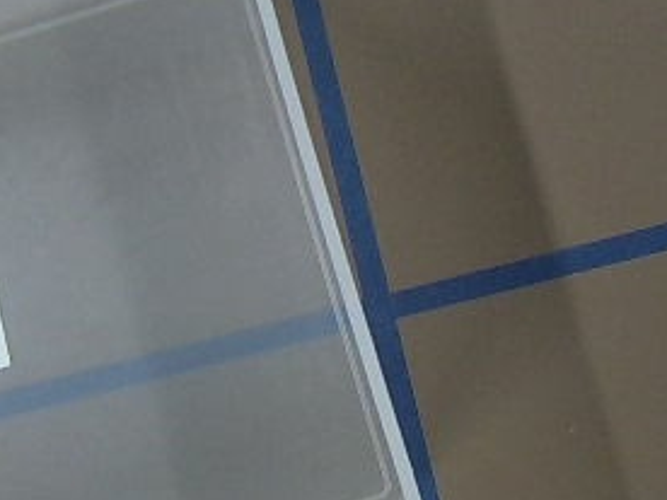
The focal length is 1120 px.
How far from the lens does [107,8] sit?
0.45 meters

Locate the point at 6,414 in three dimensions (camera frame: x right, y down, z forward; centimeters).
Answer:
(-12.1, 6.2, 43.1)

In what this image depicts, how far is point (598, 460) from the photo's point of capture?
40.3 centimetres

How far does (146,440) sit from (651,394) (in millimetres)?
188

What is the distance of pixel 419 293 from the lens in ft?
1.38

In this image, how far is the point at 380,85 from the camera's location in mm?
434

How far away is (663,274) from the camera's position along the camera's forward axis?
0.41 meters

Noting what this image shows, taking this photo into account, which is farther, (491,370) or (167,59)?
(167,59)

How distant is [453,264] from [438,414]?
0.185ft

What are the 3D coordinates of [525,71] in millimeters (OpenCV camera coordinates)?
(73, -68, 428)

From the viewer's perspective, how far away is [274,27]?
33.6 cm

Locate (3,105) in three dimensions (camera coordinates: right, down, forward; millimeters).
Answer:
(-124, -54, 449)

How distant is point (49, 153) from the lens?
44.4 cm

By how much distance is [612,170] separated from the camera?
0.42 m

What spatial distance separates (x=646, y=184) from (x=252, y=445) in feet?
0.58

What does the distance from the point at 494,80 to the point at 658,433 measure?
5.77 inches

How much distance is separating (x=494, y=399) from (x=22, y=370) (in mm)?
176

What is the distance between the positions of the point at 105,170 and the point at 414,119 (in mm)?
118

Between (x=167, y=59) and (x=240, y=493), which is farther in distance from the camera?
(x=167, y=59)

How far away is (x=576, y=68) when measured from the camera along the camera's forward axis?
42.6cm

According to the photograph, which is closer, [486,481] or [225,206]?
[486,481]
